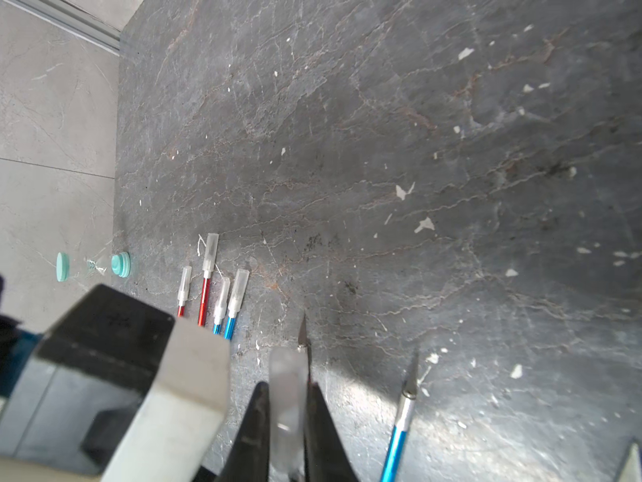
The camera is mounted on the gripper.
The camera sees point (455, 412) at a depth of 16.0 cm.
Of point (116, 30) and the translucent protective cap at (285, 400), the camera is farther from point (116, 30).
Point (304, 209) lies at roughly 22.3 cm from the camera.
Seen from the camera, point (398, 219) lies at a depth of 18.0 cm.
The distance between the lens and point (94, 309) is 6.2 cm.
